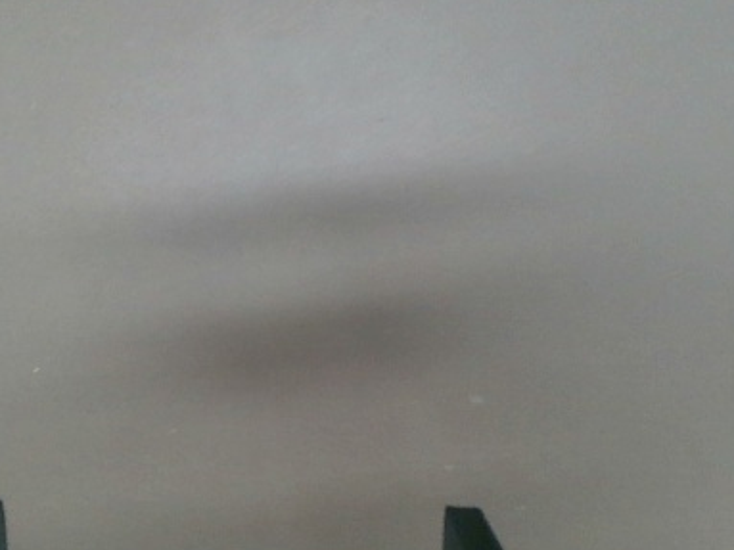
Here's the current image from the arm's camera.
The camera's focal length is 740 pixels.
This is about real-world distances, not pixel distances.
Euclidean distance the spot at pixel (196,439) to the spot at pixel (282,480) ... 0.062 m
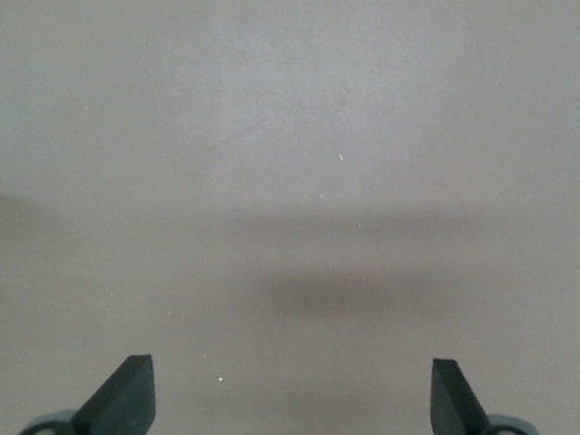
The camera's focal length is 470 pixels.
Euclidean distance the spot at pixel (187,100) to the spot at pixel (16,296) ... 0.306 m
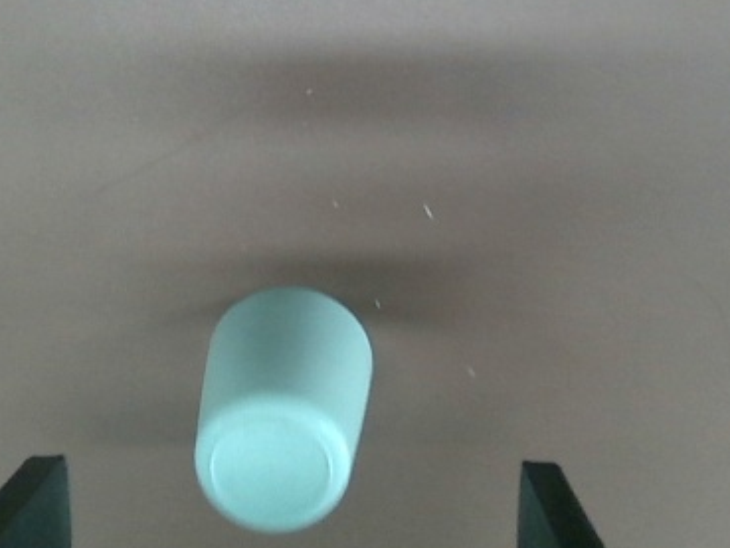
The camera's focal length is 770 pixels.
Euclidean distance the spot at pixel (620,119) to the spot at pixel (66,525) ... 0.259 m
